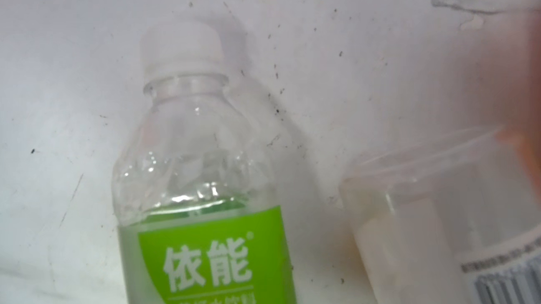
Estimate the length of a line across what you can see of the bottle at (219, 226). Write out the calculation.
Physical size ≈ 5.3 cm
Opposite edges: (120, 241), (281, 217)
Size in the image = √((281 - 120)² + (241 - 217)²) = 163 px
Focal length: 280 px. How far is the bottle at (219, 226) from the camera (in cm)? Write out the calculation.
Distance = focal length × physical size / size in the image = 280 × 5.3 / 163 = 9.1 cm
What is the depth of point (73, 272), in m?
0.145
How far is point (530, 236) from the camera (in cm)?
7.6
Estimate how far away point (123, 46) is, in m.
0.141
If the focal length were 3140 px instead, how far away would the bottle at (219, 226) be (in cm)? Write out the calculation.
Distance = focal length × physical size / size in the image = 3140 × 5.3 / 163 = 102.1 cm
